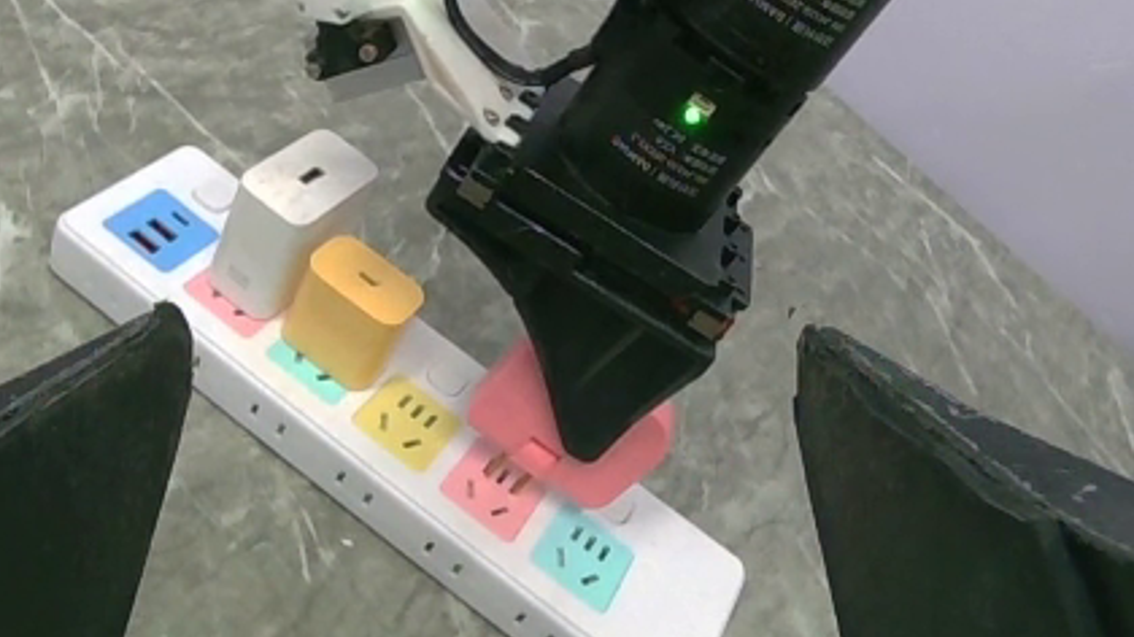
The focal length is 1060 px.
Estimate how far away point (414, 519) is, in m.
0.39
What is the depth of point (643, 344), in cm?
33.5
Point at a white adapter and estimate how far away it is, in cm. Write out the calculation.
Pixel: (298, 198)
Endpoints: (220, 287), (353, 149)
Size in pixels = √((353 - 220)² + (287 - 149)²) = 192 px
Real size ≈ 7.4 cm
Depth = focal length · real size / size in pixels = 1060 · 7.4 / 192 = 40.9 cm
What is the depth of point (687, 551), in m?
0.42
